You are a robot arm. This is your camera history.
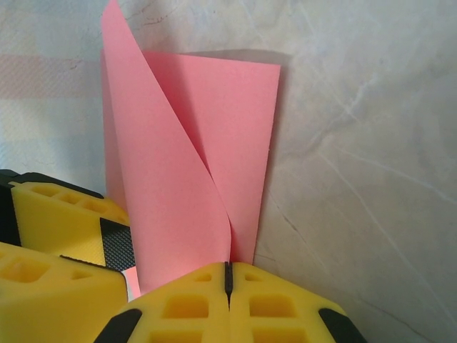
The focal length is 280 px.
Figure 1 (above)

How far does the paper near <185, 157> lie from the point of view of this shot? Roughly 0.09 m.
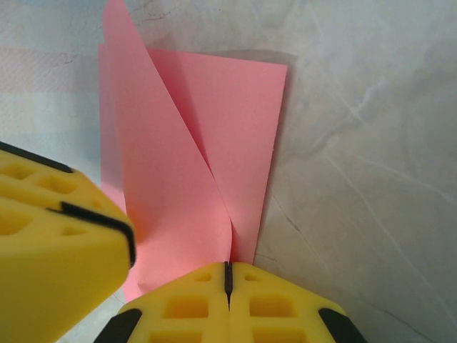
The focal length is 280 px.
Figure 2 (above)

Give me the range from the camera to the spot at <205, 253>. Roughly 0.10 m.
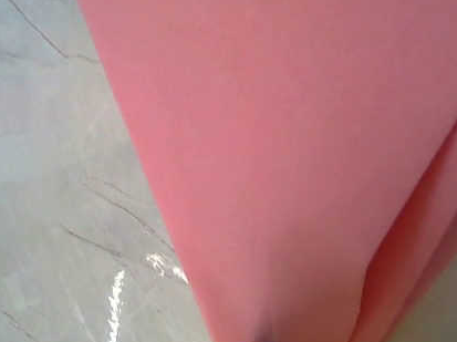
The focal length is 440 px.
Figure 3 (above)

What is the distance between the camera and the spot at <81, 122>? Roughly 0.11 m.
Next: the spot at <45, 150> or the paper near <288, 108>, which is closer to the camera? The paper near <288, 108>.
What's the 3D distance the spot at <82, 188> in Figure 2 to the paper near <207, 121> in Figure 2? Roughly 0.05 m.
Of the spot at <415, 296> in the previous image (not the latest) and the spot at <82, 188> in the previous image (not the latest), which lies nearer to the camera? The spot at <415, 296> in the previous image (not the latest).
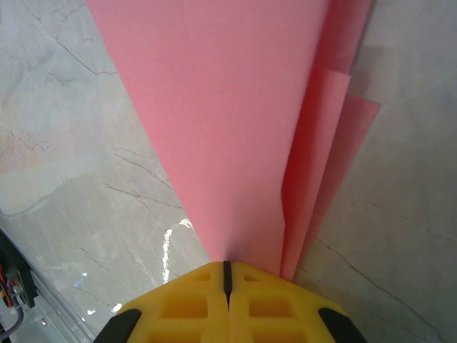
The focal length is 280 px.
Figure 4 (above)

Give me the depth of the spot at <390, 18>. Roughly 0.05 m.
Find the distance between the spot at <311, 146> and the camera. Roughly 0.06 m.
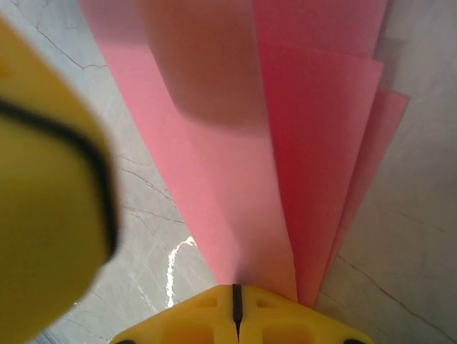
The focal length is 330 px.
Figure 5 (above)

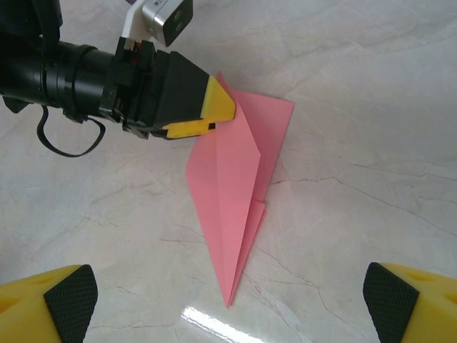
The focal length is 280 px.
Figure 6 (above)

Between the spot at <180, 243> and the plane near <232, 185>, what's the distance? Roughly 0.09 m.
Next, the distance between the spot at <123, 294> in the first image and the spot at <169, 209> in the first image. Roughly 0.03 m.
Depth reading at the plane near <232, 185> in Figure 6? Roughly 0.24 m.
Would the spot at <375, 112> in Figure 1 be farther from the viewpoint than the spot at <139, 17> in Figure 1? No.
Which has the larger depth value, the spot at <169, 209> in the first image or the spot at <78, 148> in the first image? The spot at <78, 148> in the first image.
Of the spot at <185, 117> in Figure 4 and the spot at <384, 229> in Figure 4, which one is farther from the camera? The spot at <185, 117> in Figure 4.
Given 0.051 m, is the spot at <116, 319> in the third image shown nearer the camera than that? No.
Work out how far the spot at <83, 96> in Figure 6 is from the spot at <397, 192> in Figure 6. Roughly 0.25 m.
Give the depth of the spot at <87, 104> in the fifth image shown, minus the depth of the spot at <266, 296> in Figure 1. 0.05 m.
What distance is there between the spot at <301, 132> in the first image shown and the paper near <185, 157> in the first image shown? Roughly 0.04 m.
